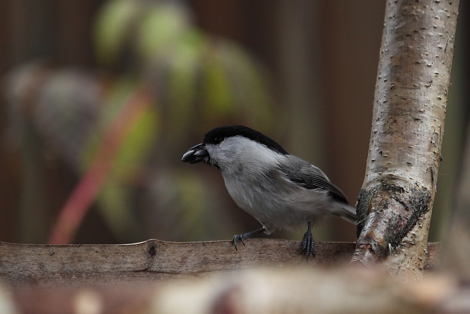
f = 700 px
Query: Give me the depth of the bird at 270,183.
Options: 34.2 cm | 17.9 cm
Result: 34.2 cm
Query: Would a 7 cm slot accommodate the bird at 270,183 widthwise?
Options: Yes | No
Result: Yes
